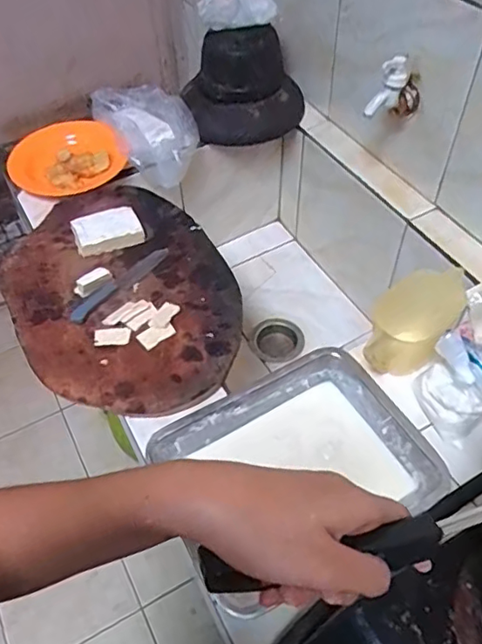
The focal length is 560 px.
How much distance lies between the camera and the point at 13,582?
333mm

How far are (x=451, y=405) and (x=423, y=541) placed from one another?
380 millimetres

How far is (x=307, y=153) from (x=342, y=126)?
85 millimetres

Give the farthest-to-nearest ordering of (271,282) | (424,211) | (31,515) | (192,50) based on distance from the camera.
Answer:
(192,50) → (271,282) → (424,211) → (31,515)

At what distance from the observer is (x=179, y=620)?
122.8 centimetres

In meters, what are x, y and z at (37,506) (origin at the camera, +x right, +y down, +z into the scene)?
(-0.117, 0.106, 0.318)

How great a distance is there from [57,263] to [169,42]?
967mm

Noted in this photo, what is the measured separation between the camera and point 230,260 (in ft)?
4.318

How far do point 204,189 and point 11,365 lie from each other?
0.894m

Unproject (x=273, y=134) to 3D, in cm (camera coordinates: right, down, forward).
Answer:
(5.8, -33.9, 102.1)

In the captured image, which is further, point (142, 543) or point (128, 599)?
point (128, 599)

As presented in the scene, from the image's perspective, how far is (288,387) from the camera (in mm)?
698

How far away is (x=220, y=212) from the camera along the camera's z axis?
121.1 cm

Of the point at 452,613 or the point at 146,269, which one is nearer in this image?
the point at 452,613

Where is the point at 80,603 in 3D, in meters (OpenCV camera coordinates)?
(-0.368, 0.645, 1.274)

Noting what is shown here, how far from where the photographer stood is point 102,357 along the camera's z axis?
725 mm

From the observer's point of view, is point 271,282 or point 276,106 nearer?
point 276,106

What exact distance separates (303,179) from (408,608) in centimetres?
87.9

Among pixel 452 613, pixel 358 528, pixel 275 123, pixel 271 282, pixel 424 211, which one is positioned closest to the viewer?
pixel 358 528

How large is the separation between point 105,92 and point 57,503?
0.954 meters

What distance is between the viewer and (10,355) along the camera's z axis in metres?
1.681

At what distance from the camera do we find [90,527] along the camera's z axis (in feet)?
0.929

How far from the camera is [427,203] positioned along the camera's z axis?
3.016 feet
